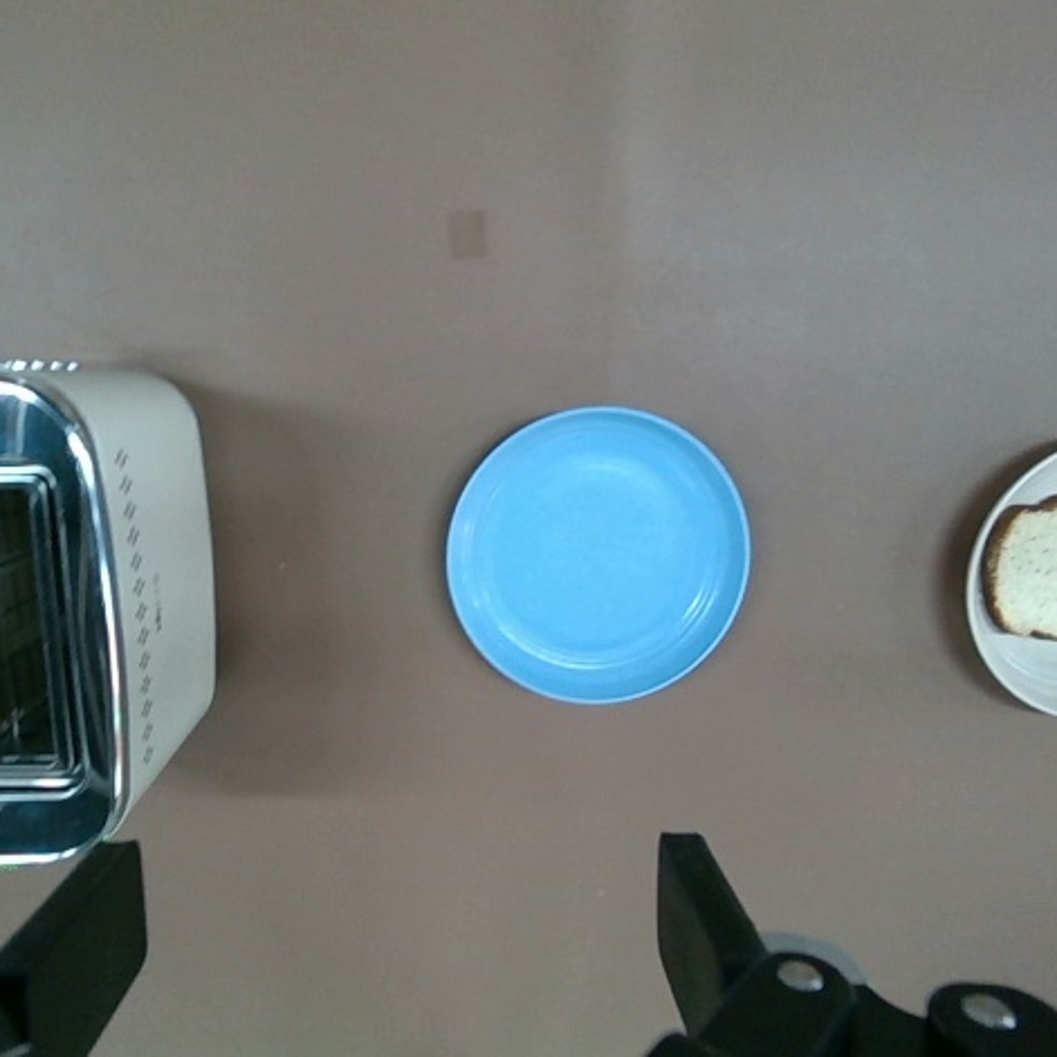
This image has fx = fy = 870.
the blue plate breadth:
19.9 cm
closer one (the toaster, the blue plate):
The toaster
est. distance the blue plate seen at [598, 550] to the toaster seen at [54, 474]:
33.8 cm
